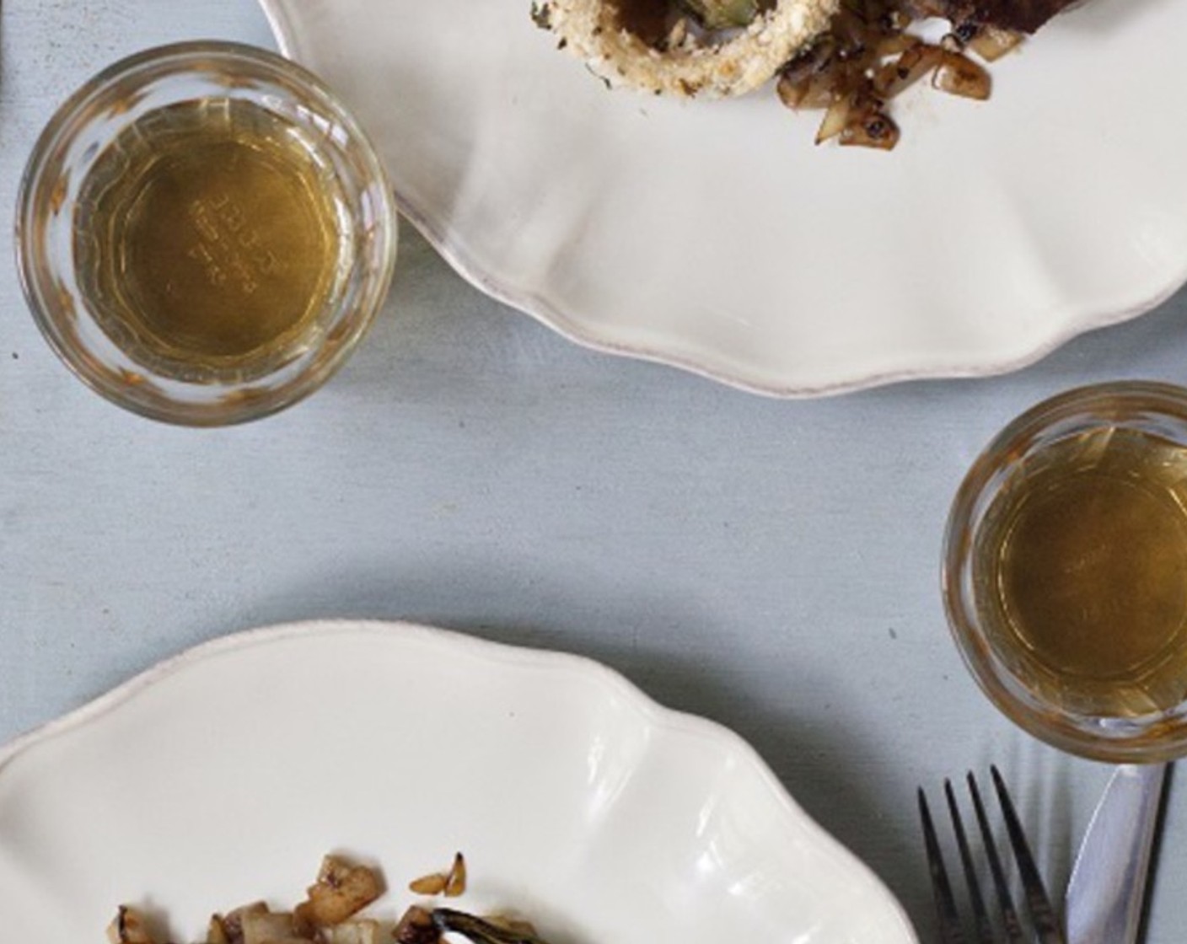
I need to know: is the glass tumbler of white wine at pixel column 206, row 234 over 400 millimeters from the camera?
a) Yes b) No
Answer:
a) Yes
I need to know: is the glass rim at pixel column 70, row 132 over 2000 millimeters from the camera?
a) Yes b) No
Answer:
b) No
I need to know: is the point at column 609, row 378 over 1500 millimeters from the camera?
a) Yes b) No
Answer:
b) No
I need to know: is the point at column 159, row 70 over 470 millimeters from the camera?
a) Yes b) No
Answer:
a) Yes
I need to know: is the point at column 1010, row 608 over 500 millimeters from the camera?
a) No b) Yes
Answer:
b) Yes
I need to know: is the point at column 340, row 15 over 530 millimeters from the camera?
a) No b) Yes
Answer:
b) Yes
